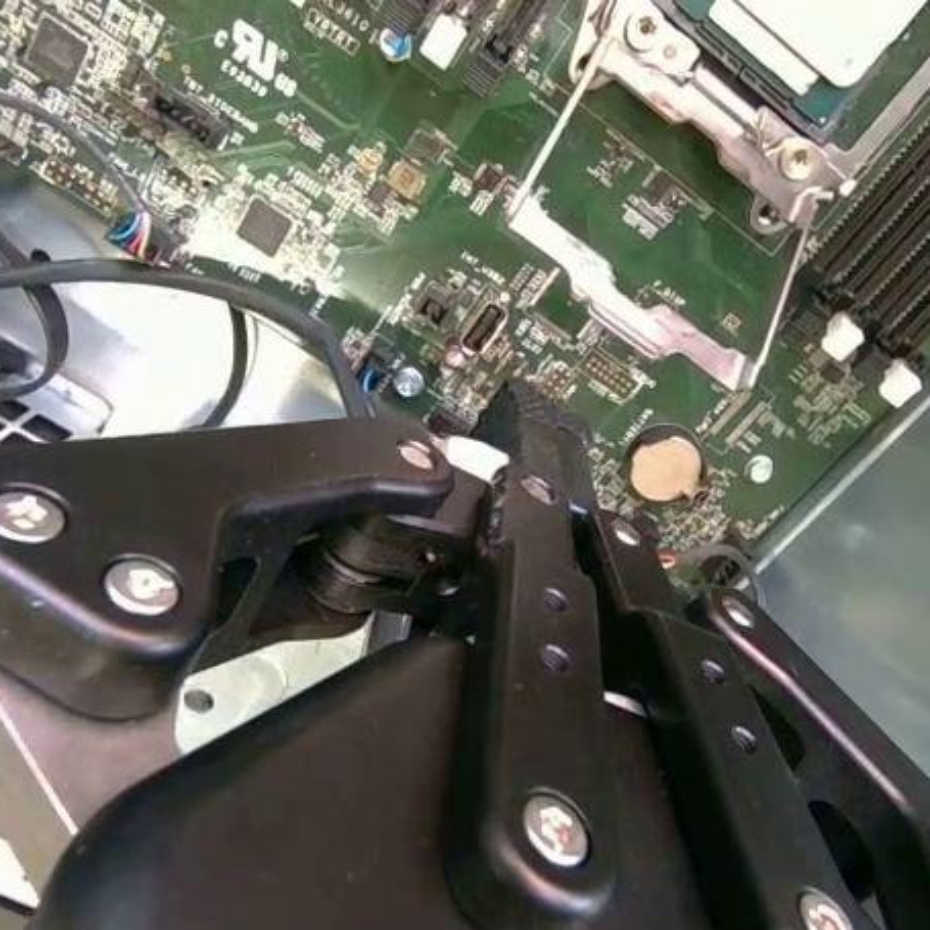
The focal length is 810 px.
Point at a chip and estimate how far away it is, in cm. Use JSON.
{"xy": [58, 52], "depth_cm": 18.4}
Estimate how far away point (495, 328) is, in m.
0.199
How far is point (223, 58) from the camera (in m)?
0.184
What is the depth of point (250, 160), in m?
0.194
